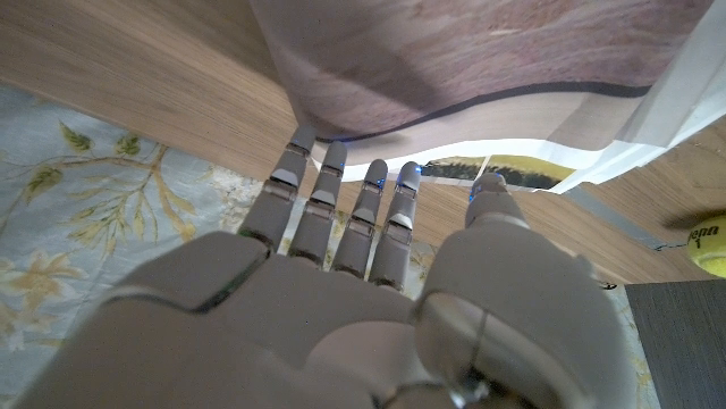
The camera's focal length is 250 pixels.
How far into the scene is pixel (84,200), counting from the camera?

That's 302mm.

Does pixel (644,303) fall at a range of less than 900mm from the camera?

no

Along the viewing direction, how far away is pixel (155,255)?

It's roughly 318mm from the lens.

Which one is closer to the lens, pixel (533,215) or pixel (142,15), in this image?

Looks like pixel (142,15).

Which has the larger distance to the camera, pixel (175,164) or pixel (216,94)?

It's pixel (175,164).

Distance between pixel (533,215) and pixel (142,15) please

Around 460mm, point to point.

